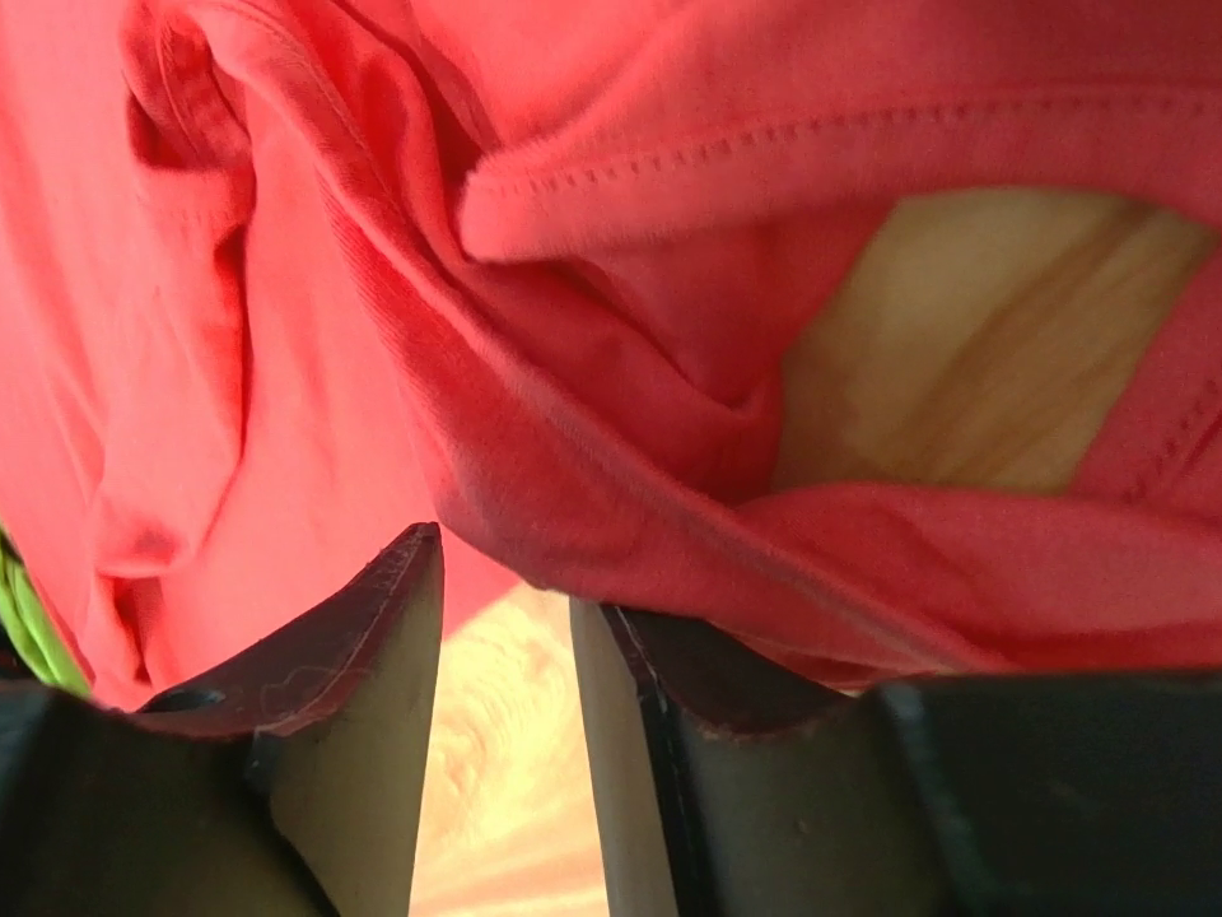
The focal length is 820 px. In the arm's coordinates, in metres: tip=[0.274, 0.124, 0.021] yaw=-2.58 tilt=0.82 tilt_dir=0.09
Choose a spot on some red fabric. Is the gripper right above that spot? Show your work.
Red fabric: pixel (429, 170)
Going straight down, the gripper lands at: (554, 524)
Gap right in the image ≈ -0.017 m
Gap up in the image ≈ 0.064 m
Image right, in the arm's axes = (cos(yaw), sin(yaw)) = (cos(-2.58), sin(-2.58)) = (-0.846, -0.533)
Image up, in the arm's axes = (-sin(yaw), cos(yaw)) = (0.533, -0.846)
Move = gap right · image right + gap up · image up = -0.017 · (-0.846, -0.533) + 0.064 · (0.533, -0.846) = (0.048, -0.045) m
Goal = tip + move = (0.274, 0.124) + (0.048, -0.045) = (0.322, 0.079) m
Distance to move = √(0.048² + (-0.045)²) = 0.066 m
Lined up (within 0.02 m)? 0.066 ≥ 0.02, so no
